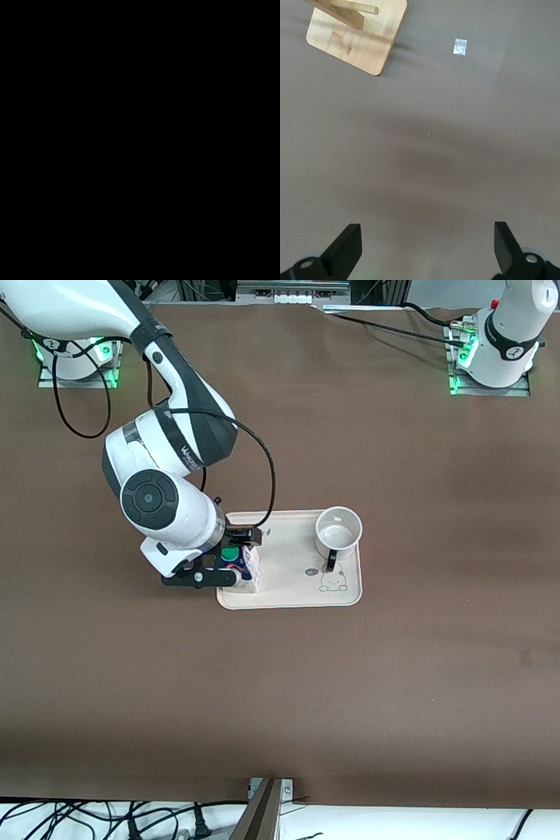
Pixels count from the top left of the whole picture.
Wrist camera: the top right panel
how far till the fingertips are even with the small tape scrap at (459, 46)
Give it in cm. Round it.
about 31 cm

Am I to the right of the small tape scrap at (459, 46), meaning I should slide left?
no

